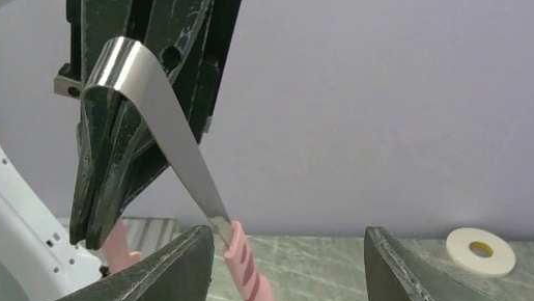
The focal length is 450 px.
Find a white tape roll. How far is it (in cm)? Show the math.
Pixel: (482, 253)
Edge pixels: (448, 235), (512, 268)
Apparent size = sqrt((512 - 448)**2 + (268 - 235)**2) = 72 px
Actual size ~ 12.1 cm
Distance = focal length * actual size / apparent size = 450 * 12.1 / 72 = 75.6 cm
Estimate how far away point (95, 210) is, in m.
0.173
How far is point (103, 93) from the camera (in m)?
0.176
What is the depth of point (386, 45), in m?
0.656
